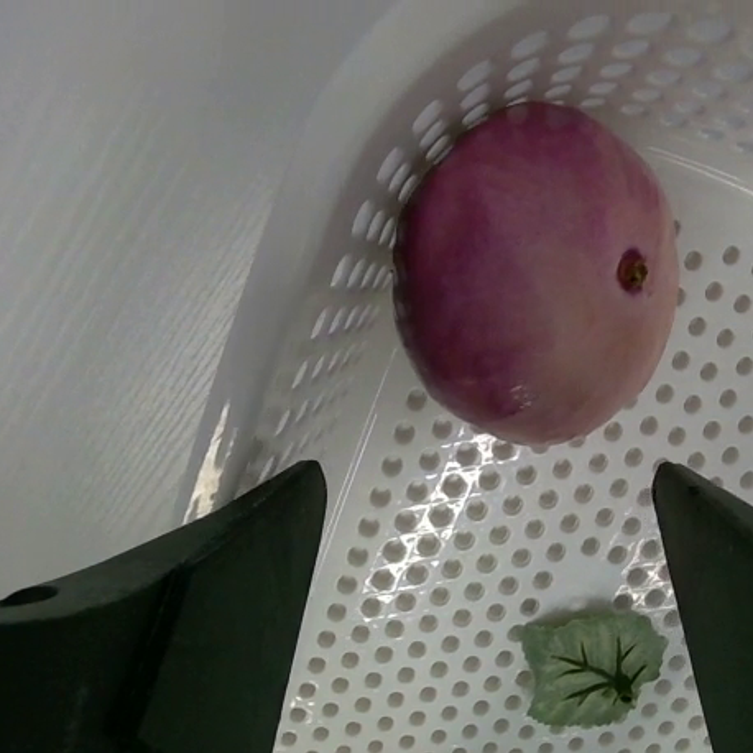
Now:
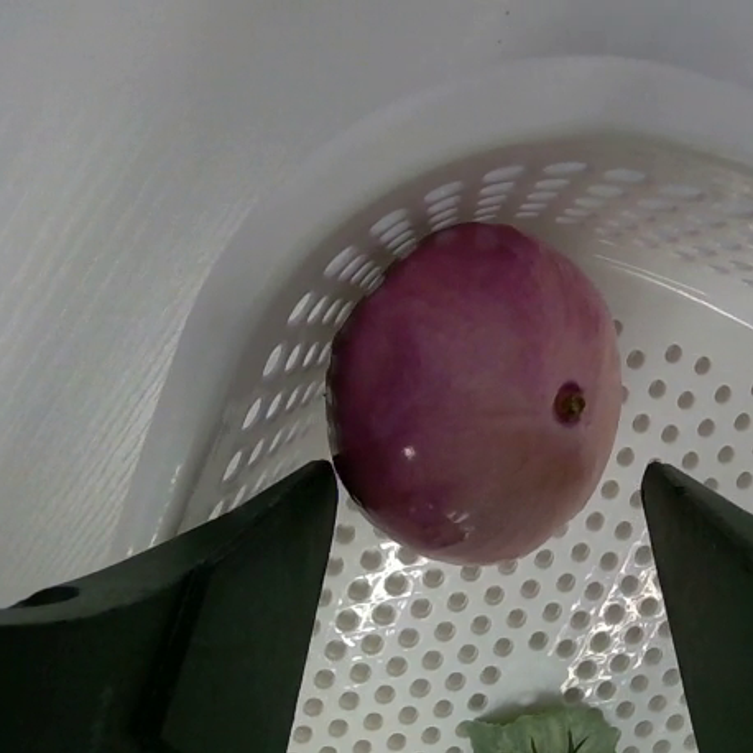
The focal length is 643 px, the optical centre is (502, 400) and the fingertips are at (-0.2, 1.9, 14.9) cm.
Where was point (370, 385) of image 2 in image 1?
[440, 251]
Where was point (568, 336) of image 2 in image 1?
[630, 203]
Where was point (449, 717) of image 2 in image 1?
[502, 621]
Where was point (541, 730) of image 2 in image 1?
[591, 635]
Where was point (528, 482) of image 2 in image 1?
[594, 347]
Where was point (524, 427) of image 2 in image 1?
[589, 291]
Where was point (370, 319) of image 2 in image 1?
[439, 186]
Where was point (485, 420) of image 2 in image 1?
[551, 282]
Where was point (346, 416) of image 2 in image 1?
[415, 285]
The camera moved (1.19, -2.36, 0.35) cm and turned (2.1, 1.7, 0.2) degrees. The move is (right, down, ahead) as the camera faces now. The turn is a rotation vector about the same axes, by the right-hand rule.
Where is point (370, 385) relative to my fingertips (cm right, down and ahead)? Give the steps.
Match in image 1: (440, 251)
Lens distortion: small
Without the rotation = (440, 251) rotated by (-2.1, -1.7, -0.2) degrees = (421, 275)
Disparity in y = 275 - 385 = -110 px
Pixels from centre = 275 - 400 = -125 px
Depth = (focal length · move down - pixels from centre · move ahead) / disparity = (643 · (-2.36) - (-125) · 0.35) / (-110) = (-1517.48 - (-43.75)) / (-110) = -1473.73 / (-110) = 13.4 cm
Right of the camera = (x - centre x) · depth / focal length = (370 - 502) · 13.4 / 643 = -2.8 cm
Down from the camera = (y - centre y) · depth / focal length = (385 - 400) · 13.4 / 643 = -0.3 cm
From the fingertips = (right, down, depth) - fingertips = (-2.8, -0.3, 13.4) - (-0.2, 1.9, 14.9) = (-2.6, -2.2, -1.5) cm
Between the fingers? no
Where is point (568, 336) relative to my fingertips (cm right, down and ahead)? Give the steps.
Match in image 1: (630, 203)
Lens distortion: small
Without the rotation = (630, 203) rotated by (-2.1, -1.7, -0.2) degrees = (608, 229)
Disparity in y = 229 - 336 = -107 px
Pixels from centre = 229 - 400 = -171 px
Depth = (focal length · move down - pixels from centre · move ahead) / disparity = (643 · (-2.36) - (-171) · 0.35) / (-107) = (-1517.48 - (-59.85)) / (-107) = -1457.63 / (-107) = 13.6 cm
Right of the camera = (x - centre x) · depth / focal length = (568 - 502) · 13.6 / 643 = 1.4 cm
Down from the camera = (y - centre y) · depth / focal length = (336 - 400) · 13.6 / 643 = -1.4 cm
From the fingertips = (right, down, depth) - fingertips = (1.4, -1.4, 13.6) - (-0.2, 1.9, 14.9) = (1.6, -3.3, -1.3) cm
Between the fingers? no
